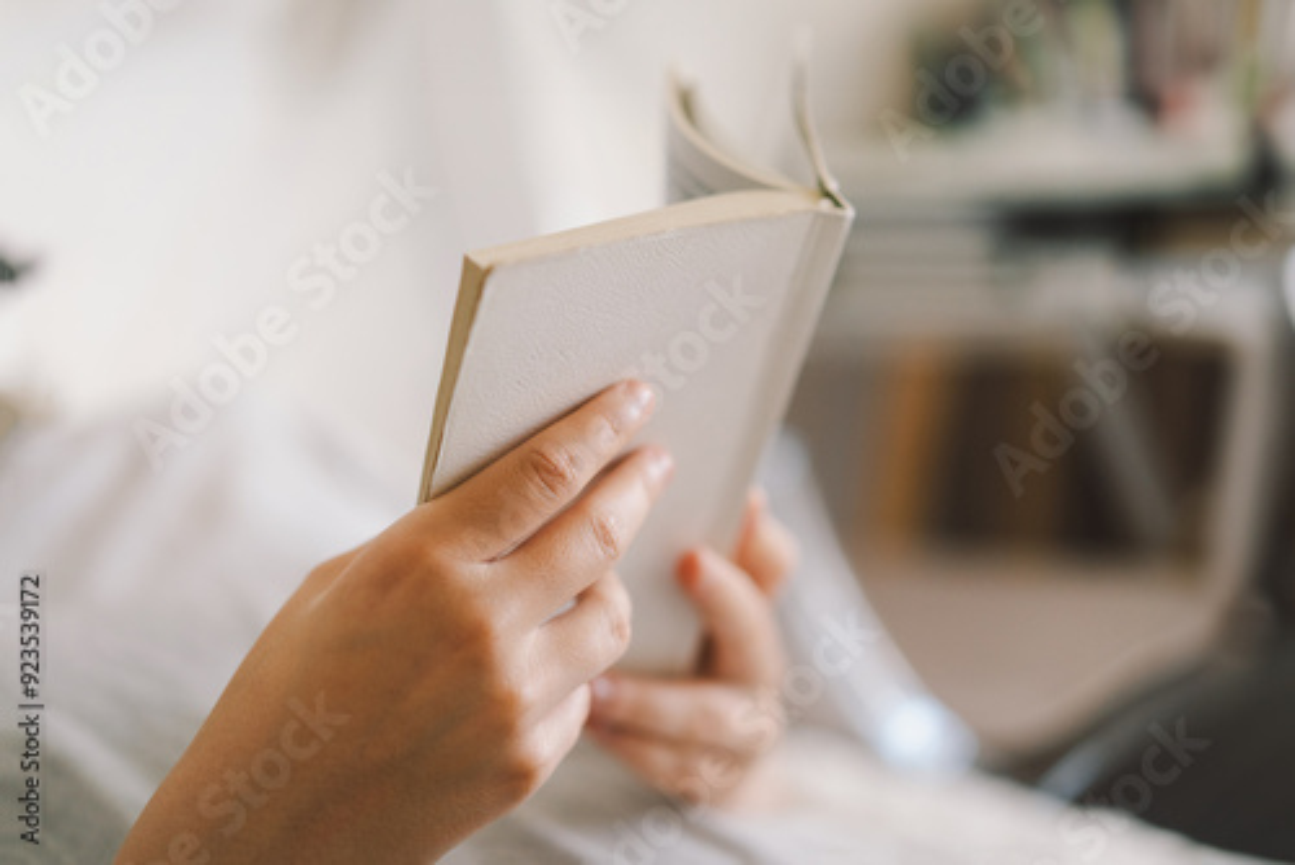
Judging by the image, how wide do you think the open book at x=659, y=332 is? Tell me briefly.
Something like 12.1 centimeters.
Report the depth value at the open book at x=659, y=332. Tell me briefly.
Roughly 59.5 centimeters from the viewpoint.
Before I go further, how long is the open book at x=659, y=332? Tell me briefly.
Estimated 21.5 centimeters.
